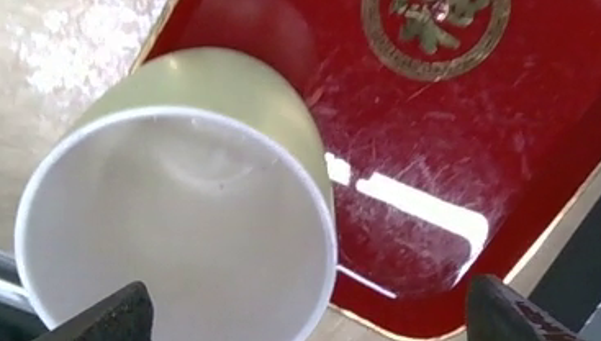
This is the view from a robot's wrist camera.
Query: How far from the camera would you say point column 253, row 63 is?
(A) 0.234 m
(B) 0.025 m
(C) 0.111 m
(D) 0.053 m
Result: (A)
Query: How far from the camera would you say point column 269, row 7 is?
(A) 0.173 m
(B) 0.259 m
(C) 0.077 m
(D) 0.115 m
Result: (B)
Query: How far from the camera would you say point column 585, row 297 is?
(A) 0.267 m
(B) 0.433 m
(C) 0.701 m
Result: (A)
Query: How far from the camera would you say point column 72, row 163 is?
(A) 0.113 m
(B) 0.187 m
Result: (B)
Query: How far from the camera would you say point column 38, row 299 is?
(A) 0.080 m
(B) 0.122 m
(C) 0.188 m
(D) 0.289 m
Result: (C)
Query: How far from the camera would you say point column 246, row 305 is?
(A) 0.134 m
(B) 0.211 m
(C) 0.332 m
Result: (B)
